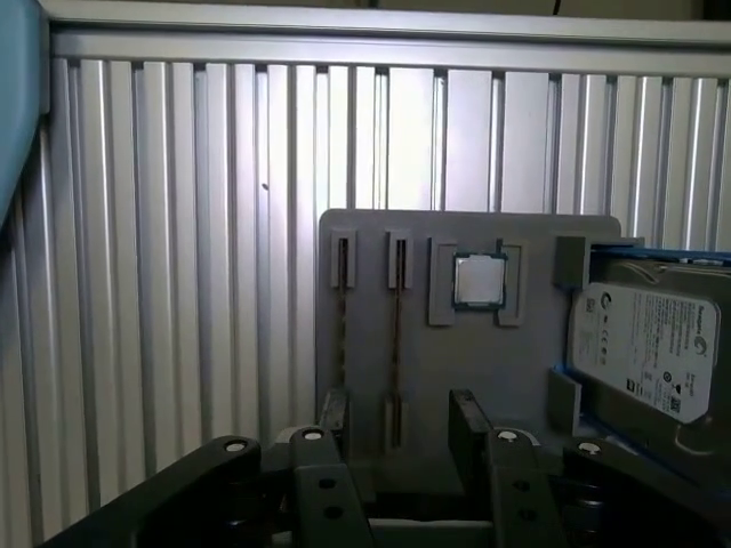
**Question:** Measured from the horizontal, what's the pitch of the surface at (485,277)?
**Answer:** 2°

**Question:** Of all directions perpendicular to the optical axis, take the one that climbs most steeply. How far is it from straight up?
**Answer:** 85°

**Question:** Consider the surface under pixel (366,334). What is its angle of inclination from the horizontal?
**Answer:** 1°

